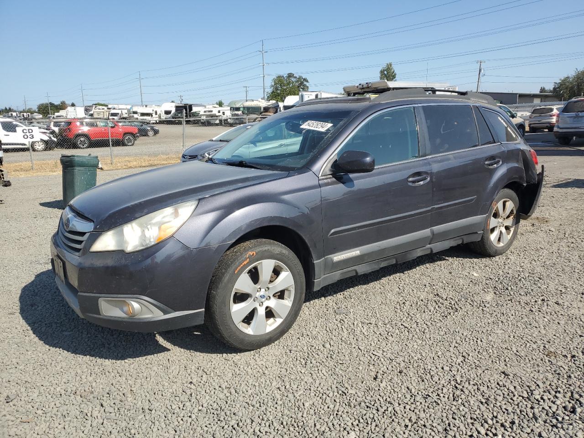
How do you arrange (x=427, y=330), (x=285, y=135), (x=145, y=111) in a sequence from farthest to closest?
(x=145, y=111) > (x=285, y=135) > (x=427, y=330)

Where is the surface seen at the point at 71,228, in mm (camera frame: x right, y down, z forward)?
(-1567, 67, 3240)

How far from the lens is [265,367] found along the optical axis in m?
3.04

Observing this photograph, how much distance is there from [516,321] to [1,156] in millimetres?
10158

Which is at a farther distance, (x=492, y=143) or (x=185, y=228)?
(x=492, y=143)

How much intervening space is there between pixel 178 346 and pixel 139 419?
2.67ft

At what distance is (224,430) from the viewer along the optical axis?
2449 millimetres

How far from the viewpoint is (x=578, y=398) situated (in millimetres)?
2625

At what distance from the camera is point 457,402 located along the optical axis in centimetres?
262

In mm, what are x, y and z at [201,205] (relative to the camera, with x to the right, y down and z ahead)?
(-600, -89, 3016)

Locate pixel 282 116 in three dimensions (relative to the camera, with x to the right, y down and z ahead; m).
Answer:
(-0.10, -1.03, 4.60)

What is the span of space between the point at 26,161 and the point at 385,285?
18.4 m

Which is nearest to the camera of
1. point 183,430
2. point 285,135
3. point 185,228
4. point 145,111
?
point 183,430

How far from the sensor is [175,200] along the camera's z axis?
3037 millimetres

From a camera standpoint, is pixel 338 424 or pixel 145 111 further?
pixel 145 111

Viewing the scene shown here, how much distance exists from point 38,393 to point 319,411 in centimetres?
172

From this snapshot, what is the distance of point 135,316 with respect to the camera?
9.42ft

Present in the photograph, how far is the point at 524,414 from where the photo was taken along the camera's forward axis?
2.50 meters

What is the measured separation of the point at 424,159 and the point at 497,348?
1.76m

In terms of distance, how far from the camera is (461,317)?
368 centimetres

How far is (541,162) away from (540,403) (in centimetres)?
1285

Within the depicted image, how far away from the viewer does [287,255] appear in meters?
3.26
